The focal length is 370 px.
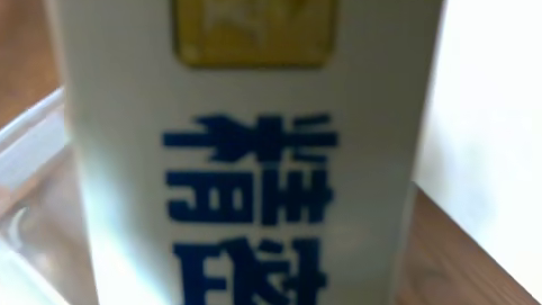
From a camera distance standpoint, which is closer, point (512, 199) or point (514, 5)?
point (514, 5)

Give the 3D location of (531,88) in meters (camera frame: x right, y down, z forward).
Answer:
(0.201, -0.049, 0.300)

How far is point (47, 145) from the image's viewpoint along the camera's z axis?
0.320 metres

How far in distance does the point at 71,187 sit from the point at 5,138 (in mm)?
106

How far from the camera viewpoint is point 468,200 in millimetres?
438

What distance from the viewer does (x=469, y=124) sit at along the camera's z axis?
36.1cm

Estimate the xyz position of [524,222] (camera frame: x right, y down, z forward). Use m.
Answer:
(0.267, 0.074, 0.404)

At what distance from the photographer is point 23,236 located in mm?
341

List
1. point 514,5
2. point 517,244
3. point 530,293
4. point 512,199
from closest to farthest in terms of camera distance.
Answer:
point 514,5 < point 512,199 < point 517,244 < point 530,293

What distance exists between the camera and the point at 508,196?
0.393 meters

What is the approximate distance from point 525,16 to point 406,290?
305mm

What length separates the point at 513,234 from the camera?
42.8 centimetres

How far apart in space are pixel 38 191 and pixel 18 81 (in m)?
0.131

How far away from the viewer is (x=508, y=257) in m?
0.461

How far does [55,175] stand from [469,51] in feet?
1.332

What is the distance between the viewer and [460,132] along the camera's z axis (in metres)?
0.375

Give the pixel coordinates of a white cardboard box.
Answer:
(244, 191)

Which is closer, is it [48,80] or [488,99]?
[488,99]
